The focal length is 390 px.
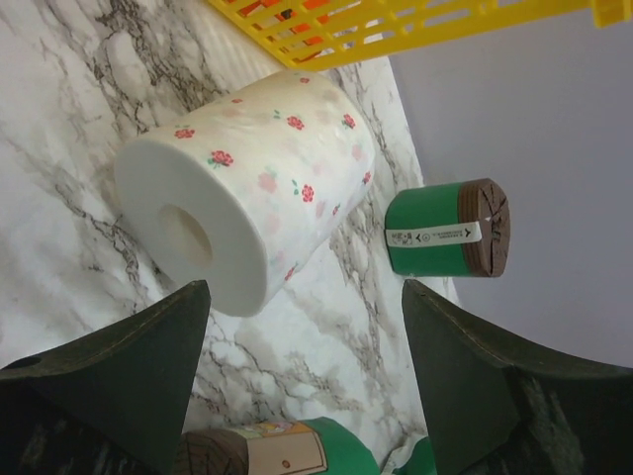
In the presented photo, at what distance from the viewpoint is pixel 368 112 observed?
0.440 m

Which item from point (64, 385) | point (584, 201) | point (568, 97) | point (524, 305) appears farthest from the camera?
point (524, 305)

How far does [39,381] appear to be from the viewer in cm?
6.1

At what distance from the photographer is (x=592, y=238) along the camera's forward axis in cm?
47.0

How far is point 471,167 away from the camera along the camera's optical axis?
50.9 cm

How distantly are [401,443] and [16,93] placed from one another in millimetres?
482

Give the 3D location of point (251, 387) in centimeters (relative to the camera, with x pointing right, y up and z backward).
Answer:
(-5.1, -11.3, -29.5)

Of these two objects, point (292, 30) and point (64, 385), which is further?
point (292, 30)

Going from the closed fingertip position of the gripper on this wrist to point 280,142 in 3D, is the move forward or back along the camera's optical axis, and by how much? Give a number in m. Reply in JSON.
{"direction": "forward", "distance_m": 0.040}

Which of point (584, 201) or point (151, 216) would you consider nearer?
point (151, 216)

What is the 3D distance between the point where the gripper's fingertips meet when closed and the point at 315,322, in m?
0.212

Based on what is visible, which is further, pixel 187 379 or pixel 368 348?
pixel 368 348

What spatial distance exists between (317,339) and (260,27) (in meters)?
0.263

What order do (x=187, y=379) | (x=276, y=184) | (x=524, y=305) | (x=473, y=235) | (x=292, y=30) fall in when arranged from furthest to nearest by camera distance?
(x=524, y=305) > (x=473, y=235) > (x=292, y=30) > (x=276, y=184) > (x=187, y=379)

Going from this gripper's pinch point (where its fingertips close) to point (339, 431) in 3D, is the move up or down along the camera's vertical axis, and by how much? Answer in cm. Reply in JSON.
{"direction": "down", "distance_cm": 11.4}

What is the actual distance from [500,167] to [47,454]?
52.2cm

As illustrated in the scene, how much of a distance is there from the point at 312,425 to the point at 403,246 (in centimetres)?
23.0

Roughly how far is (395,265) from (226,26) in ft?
0.980

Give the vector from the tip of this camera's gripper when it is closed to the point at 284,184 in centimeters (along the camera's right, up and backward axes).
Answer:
(-1.0, 4.6, -3.4)

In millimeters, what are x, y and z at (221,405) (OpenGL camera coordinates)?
(-69, -117, -273)

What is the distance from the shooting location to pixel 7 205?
187 mm

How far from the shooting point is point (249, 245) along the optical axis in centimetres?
17.7

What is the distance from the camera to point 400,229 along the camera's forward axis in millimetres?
435

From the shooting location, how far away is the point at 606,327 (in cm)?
51.3

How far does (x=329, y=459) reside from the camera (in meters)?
0.233

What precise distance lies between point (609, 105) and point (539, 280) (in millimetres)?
238

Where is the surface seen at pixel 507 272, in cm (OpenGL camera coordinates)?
(27.0, -4.7, -55.4)
